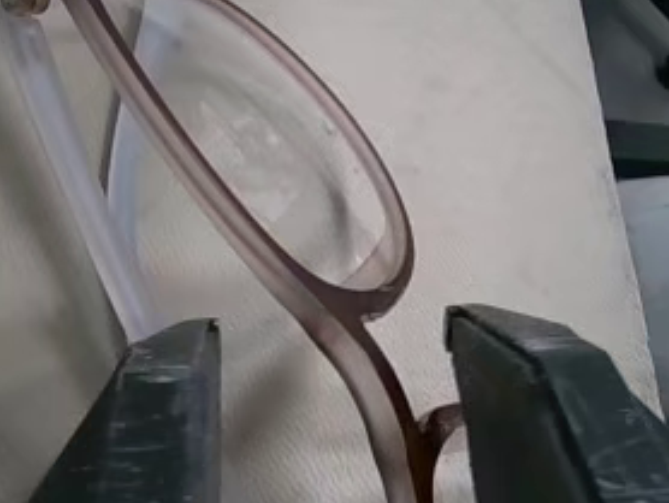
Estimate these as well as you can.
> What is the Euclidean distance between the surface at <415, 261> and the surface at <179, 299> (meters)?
0.035 meters
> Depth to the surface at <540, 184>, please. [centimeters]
15.1 centimeters
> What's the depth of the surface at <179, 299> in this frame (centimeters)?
12.2 centimeters
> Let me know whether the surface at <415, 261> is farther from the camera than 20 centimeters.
no
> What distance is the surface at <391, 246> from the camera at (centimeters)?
13.3 centimeters
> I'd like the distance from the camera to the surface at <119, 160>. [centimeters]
12.4 centimeters
